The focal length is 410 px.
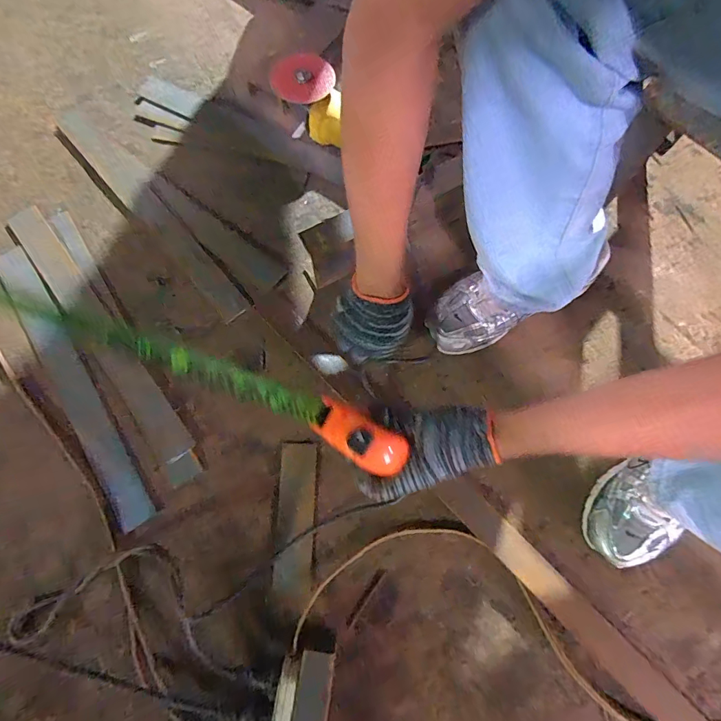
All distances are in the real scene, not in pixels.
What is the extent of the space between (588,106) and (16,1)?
3.338 feet

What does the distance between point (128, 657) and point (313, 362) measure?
42.1 centimetres

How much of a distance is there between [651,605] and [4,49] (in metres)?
1.333

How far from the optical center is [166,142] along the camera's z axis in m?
0.709

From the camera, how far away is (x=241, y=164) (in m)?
0.689

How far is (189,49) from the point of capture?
0.757m

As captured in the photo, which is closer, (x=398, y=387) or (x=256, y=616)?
(x=256, y=616)

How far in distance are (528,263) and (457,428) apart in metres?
0.232

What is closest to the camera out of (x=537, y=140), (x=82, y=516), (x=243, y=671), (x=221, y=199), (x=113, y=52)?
(x=537, y=140)

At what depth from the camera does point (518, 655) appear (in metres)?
0.518

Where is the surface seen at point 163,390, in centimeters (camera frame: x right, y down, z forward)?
(-27.2, 4.1, 56.7)

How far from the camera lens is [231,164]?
0.687 m

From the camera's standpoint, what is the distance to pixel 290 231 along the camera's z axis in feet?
2.196

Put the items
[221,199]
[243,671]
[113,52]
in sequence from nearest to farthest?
1. [243,671]
2. [221,199]
3. [113,52]

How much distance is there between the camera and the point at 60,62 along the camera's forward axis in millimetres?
740

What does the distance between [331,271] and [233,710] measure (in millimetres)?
555

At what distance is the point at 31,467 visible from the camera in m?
0.549

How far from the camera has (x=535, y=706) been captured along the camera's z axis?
1.653 feet

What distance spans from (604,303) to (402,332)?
373mm

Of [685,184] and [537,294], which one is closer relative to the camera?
[537,294]

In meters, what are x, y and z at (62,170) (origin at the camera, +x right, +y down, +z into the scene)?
(-0.495, -0.316, 0.682)

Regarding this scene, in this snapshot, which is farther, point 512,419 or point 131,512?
point 131,512

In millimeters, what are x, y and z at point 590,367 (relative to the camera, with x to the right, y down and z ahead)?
(349, 11, 624)
